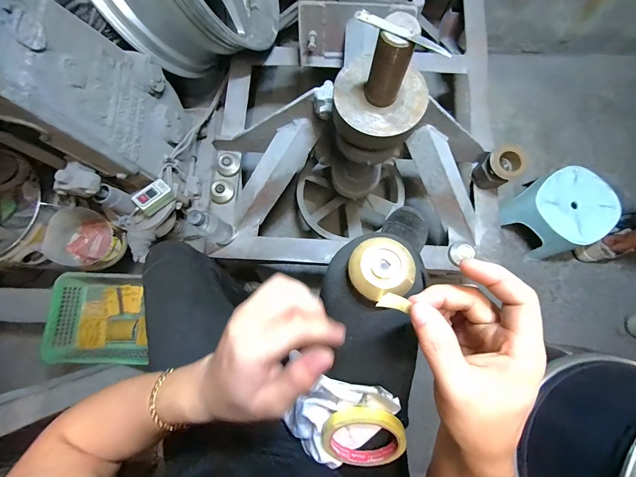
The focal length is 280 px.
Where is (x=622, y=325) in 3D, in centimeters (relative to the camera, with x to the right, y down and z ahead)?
(93.0, 26.5, 86.3)

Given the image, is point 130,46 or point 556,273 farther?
point 556,273

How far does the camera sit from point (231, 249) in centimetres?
68.6

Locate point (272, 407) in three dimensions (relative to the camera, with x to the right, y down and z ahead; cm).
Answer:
(-3.2, 11.7, 19.7)

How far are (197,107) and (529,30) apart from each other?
1.083 metres

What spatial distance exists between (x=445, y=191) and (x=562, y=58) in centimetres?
86.9

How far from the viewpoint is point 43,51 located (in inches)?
16.37

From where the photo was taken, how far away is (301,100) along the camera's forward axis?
0.539 metres

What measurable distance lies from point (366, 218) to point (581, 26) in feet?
3.024

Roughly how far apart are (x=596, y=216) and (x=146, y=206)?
116.3cm

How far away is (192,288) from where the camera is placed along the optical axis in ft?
1.737

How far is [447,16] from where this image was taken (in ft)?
2.898

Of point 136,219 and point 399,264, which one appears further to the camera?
point 136,219

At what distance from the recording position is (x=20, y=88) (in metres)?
0.385

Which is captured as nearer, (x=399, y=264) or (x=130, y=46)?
(x=399, y=264)

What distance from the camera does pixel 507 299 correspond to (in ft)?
0.594

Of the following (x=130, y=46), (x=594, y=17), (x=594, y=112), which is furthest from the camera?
(x=594, y=112)

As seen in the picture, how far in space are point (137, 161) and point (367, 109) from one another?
0.496 metres

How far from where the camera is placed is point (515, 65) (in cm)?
102.9

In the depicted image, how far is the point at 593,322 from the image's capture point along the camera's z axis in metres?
0.881

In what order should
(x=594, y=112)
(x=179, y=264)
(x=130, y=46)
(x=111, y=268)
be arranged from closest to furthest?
(x=179, y=264)
(x=130, y=46)
(x=111, y=268)
(x=594, y=112)

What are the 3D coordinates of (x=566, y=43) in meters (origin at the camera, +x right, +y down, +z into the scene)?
(0.847, -0.666, 0.964)

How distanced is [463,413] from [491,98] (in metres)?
1.203
